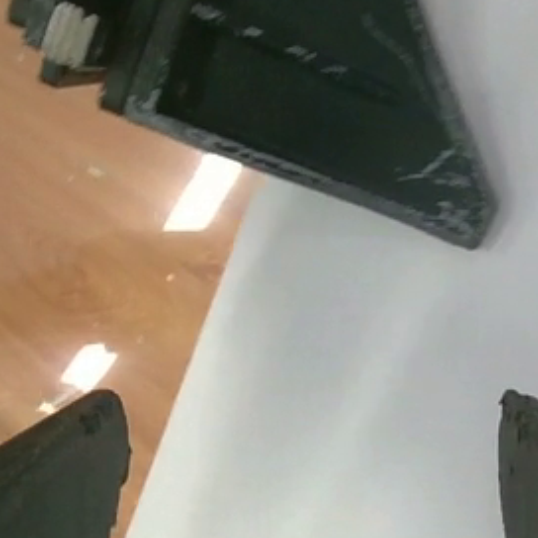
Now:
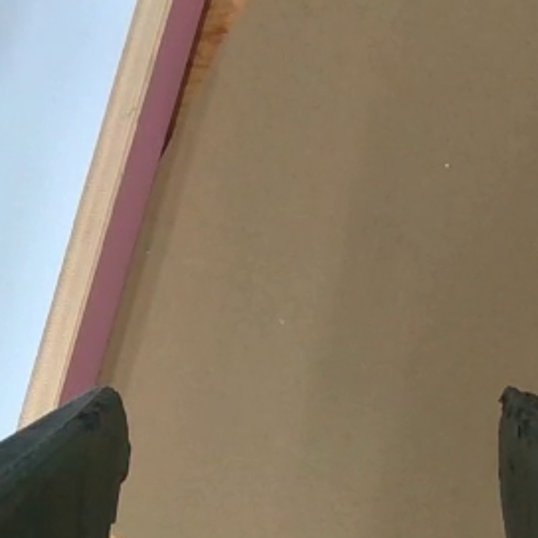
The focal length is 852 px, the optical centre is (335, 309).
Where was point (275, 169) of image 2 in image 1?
out of view
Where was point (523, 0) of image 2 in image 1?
out of view
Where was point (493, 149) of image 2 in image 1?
out of view
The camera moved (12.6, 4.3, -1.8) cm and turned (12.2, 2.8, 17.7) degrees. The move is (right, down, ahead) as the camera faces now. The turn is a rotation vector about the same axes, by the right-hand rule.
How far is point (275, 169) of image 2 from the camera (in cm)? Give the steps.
In image 1: out of view, so can't triangulate
Depth by eye: about 31.6 cm
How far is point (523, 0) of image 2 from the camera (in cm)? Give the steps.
In image 1: out of view, so can't triangulate
Depth by eye: about 29.1 cm
